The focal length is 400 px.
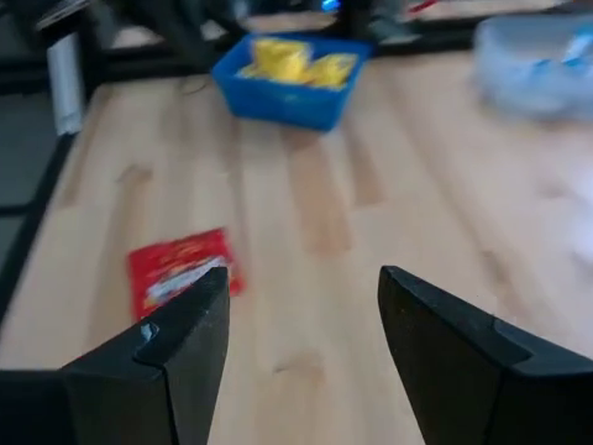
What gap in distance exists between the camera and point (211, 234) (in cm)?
34.1

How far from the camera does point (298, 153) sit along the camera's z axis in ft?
1.39

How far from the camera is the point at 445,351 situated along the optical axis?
7.9cm

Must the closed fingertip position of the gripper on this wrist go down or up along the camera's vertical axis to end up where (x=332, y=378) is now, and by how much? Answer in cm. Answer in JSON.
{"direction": "down", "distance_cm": 8.3}

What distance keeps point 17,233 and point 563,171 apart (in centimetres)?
51.3

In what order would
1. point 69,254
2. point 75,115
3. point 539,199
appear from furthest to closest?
point 75,115, point 539,199, point 69,254

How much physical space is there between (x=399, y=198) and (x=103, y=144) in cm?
32.4

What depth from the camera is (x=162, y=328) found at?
6.8 cm

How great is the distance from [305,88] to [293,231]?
0.16 m

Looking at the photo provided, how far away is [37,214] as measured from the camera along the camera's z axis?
14.20 inches

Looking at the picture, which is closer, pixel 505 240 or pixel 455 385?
pixel 455 385

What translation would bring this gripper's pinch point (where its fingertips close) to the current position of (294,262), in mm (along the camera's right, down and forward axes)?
(-7, 14, 216)

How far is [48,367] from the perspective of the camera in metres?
0.26

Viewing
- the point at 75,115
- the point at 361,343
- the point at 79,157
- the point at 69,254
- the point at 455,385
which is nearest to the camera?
the point at 455,385

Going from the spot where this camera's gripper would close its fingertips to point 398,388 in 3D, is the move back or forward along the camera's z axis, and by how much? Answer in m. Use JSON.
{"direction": "forward", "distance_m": 0.148}

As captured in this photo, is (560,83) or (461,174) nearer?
(461,174)

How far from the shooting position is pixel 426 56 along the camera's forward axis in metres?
0.57

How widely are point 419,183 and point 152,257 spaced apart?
0.825 feet

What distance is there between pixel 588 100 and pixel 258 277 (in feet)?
1.31

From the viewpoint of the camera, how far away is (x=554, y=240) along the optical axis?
0.34 meters

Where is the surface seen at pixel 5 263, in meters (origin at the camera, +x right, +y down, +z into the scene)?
(-0.244, 0.035, 0.323)

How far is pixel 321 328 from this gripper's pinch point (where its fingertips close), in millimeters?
186

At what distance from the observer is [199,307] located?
0.256 feet

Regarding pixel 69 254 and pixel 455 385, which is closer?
pixel 455 385

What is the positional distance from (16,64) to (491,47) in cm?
60.9

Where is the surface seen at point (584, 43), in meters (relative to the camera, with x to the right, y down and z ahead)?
(0.335, -0.208, 0.479)

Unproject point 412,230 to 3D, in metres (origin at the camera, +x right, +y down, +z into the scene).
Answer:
(0.098, 0.007, 0.348)
